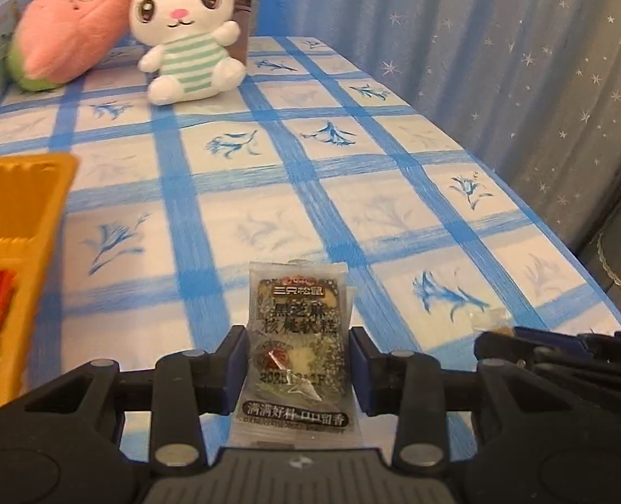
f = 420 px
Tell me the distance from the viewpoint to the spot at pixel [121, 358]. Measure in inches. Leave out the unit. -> 9.3
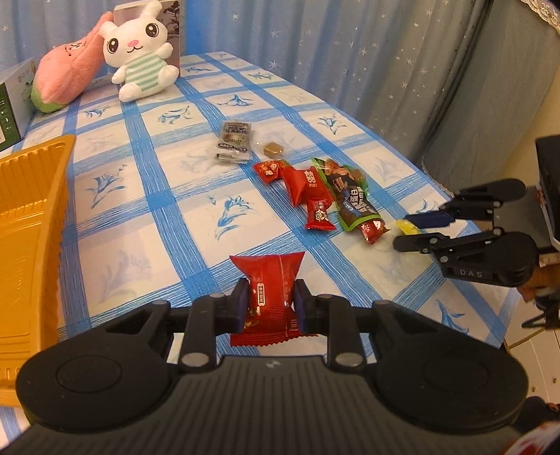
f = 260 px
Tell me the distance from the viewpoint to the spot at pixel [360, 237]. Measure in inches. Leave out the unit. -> 10.5
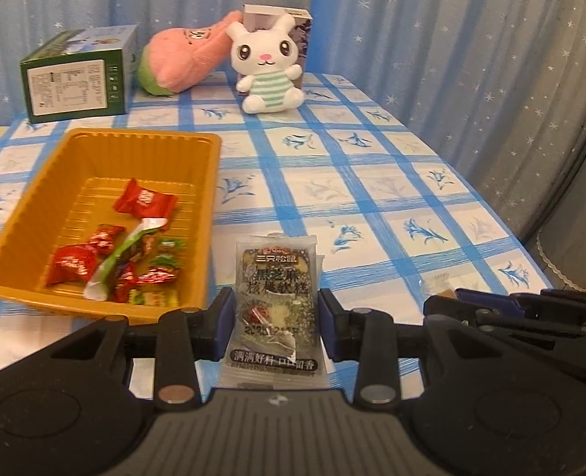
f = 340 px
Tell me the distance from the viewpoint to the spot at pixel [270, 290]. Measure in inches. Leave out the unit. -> 5.9
